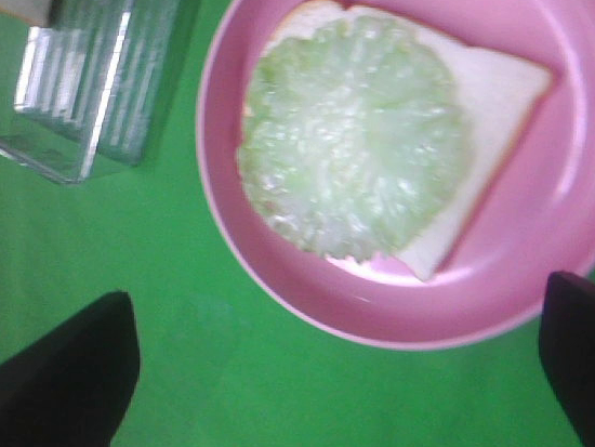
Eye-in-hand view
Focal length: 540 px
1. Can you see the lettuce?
yes
